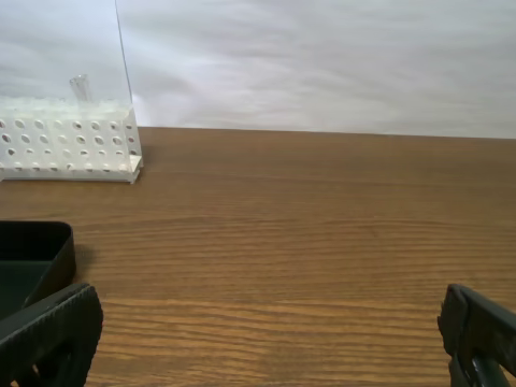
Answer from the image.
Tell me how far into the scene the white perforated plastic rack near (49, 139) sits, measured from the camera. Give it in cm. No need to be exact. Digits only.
43

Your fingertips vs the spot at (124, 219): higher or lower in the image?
lower

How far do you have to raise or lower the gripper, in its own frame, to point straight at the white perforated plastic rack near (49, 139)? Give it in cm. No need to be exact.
7 down

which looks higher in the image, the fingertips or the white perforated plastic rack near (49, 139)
the white perforated plastic rack near (49, 139)

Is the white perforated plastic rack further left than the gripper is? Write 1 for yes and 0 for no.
1

